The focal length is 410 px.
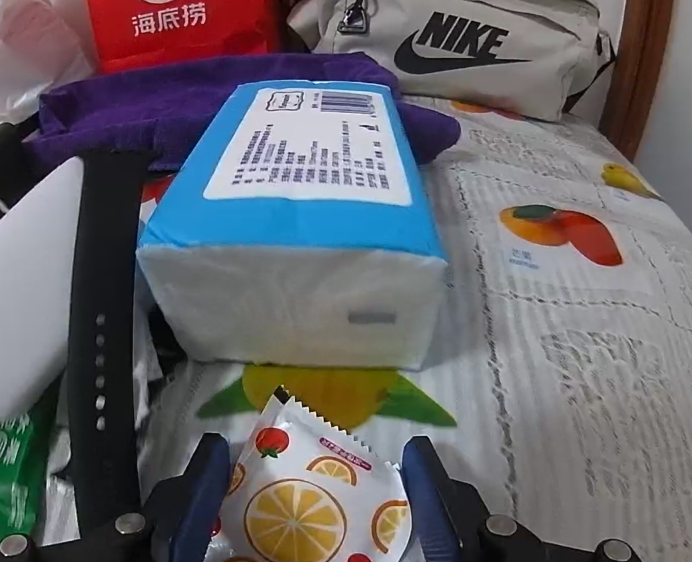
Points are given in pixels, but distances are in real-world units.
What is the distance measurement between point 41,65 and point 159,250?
0.483 m

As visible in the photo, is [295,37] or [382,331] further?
[295,37]

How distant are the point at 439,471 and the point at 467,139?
0.965 ft

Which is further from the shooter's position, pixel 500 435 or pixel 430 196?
pixel 430 196

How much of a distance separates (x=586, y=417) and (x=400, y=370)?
0.248ft

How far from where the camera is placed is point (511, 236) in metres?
0.215

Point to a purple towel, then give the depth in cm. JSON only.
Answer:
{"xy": [175, 95], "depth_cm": 38.5}

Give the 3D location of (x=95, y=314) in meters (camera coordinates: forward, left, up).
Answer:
(0.106, 0.074, -0.008)

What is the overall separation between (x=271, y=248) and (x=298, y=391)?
55mm

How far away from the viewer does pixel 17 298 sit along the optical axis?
98 millimetres

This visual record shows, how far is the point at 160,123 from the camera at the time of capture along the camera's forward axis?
0.764 ft

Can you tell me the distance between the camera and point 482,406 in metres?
0.134

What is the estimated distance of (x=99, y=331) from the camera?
0.105m

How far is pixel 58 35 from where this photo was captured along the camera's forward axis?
35.6 centimetres

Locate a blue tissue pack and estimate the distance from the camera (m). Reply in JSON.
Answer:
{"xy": [301, 208], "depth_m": 0.116}

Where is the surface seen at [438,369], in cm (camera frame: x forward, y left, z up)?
(14.7, -3.4, -3.2)

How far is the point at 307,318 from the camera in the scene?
12.6 centimetres

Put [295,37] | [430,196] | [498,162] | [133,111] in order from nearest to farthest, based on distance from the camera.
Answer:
1. [430,196]
2. [498,162]
3. [133,111]
4. [295,37]

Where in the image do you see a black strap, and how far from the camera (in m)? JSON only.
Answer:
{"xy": [105, 315], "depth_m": 0.107}

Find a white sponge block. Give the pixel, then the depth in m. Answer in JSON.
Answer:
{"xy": [1, 288], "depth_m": 0.097}

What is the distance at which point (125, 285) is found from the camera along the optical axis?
112mm
